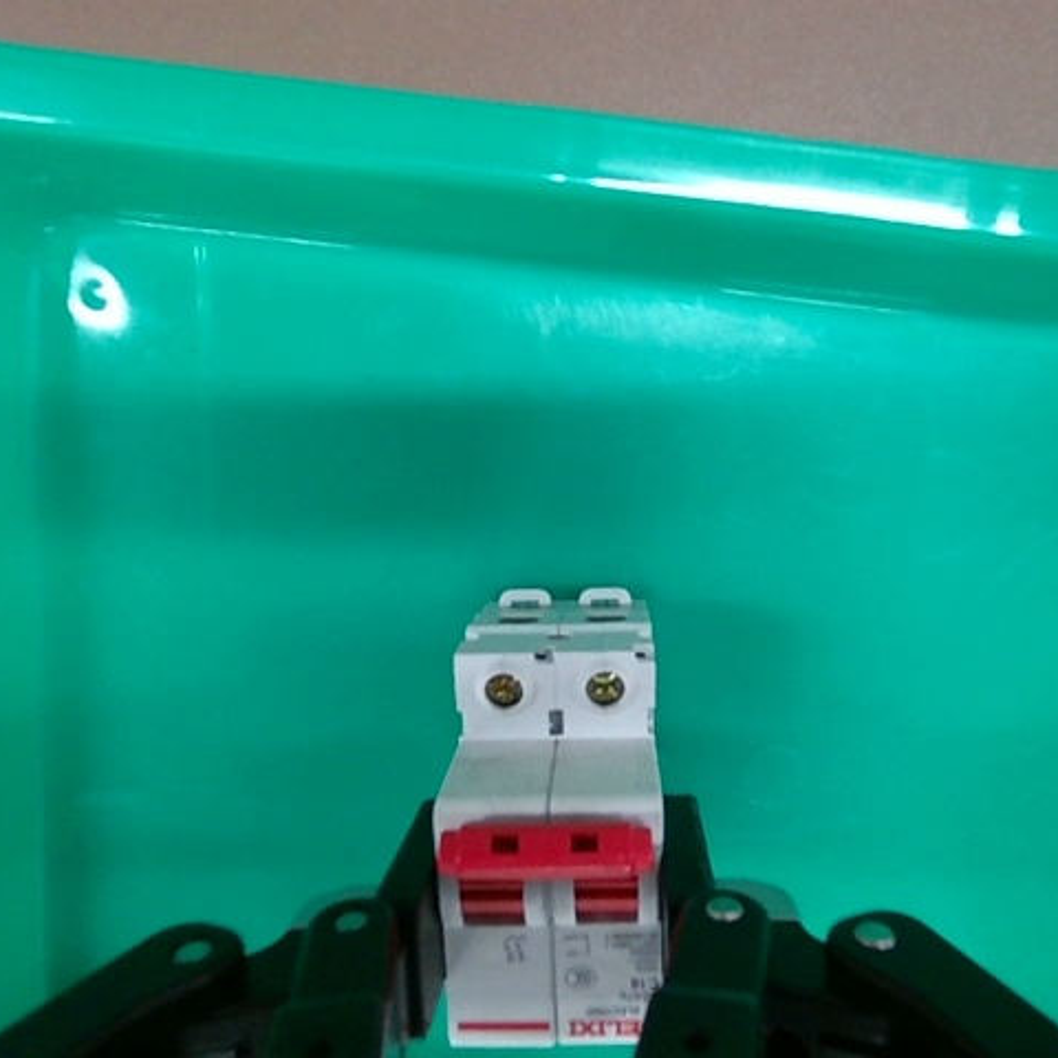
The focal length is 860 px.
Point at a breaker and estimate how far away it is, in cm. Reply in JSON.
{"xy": [547, 816], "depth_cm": 13.5}
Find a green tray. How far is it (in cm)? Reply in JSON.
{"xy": [287, 369], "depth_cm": 18.0}
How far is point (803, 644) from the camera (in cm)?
19.2
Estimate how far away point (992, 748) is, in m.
0.20
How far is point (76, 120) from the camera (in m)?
0.15
